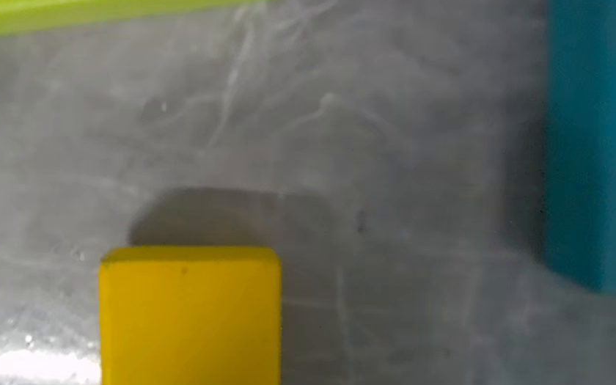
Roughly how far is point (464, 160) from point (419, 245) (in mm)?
15

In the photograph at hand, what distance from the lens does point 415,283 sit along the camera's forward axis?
9.6 cm

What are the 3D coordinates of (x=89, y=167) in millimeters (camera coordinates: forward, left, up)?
(85, 40, 5)

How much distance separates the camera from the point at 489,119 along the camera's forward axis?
94 mm

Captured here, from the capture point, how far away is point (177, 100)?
86 mm

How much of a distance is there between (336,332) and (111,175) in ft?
0.16

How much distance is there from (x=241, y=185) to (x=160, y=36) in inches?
1.11

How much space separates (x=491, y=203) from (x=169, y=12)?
0.06m

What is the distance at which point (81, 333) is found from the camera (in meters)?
0.09

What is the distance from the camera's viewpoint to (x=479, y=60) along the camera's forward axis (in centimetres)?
9.3

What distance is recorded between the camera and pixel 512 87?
9.4 cm

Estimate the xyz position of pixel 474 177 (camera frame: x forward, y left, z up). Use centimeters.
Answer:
(9.5, -2.6, 0.2)

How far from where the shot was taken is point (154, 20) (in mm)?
84

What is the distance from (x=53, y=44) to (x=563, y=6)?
0.266 ft

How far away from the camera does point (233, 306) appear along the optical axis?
7.5cm

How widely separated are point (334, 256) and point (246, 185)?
0.02 m

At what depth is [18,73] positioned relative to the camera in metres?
0.08

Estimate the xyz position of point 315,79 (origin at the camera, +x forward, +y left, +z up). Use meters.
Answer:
(0.089, 0.000, 0.017)
